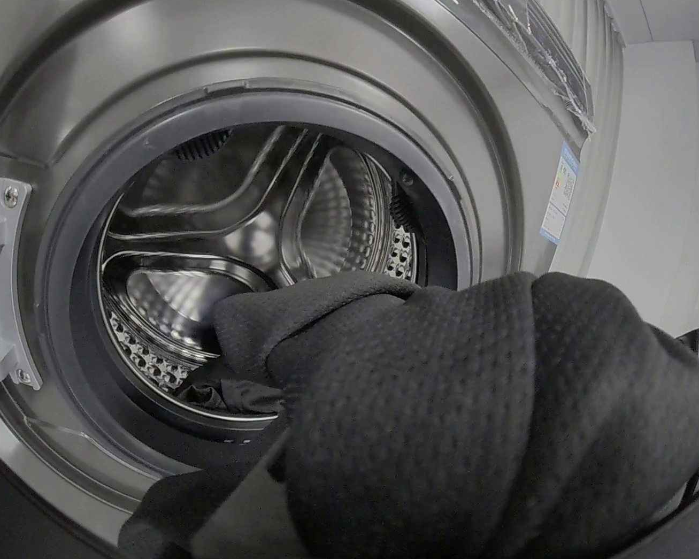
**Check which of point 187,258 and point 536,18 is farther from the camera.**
When point 187,258 and point 536,18 are compared by camera distance, the farther is point 187,258.

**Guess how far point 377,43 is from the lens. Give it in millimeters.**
Seen from the camera, point 377,43 lies at a depth of 130 mm.

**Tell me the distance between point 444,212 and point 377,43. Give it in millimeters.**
From point 444,212 to point 377,43 it is 125 mm.

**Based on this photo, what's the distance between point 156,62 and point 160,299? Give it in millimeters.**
Point 156,62 and point 160,299 sit about 396 mm from each other.

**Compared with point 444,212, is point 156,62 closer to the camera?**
Yep.

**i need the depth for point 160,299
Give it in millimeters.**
Looking through the camera, point 160,299 is about 402 mm away.

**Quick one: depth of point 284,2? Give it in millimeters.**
From where the picture was taken, point 284,2 is about 101 mm away.

